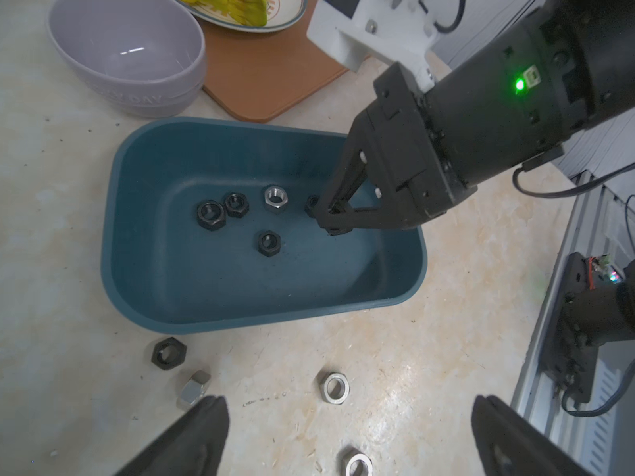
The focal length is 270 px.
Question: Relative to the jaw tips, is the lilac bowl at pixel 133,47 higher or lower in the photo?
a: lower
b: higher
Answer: b: higher

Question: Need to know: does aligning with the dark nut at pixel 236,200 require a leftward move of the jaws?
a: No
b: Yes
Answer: b: Yes

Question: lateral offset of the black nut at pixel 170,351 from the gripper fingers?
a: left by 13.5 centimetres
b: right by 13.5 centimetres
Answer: a: left by 13.5 centimetres

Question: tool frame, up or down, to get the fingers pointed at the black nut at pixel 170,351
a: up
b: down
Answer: b: down

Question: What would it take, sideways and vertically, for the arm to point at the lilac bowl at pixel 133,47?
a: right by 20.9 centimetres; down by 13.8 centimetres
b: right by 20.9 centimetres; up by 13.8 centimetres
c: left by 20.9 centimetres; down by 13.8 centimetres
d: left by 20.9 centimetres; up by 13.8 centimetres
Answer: d: left by 20.9 centimetres; up by 13.8 centimetres

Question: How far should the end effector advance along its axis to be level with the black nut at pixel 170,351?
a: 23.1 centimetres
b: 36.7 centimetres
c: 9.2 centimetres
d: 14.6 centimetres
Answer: c: 9.2 centimetres

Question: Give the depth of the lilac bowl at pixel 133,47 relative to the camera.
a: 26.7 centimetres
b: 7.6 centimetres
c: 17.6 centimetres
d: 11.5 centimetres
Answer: a: 26.7 centimetres

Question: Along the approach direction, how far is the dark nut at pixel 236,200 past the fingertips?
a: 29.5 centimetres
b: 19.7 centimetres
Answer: b: 19.7 centimetres

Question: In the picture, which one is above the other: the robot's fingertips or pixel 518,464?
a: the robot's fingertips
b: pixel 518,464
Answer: a: the robot's fingertips

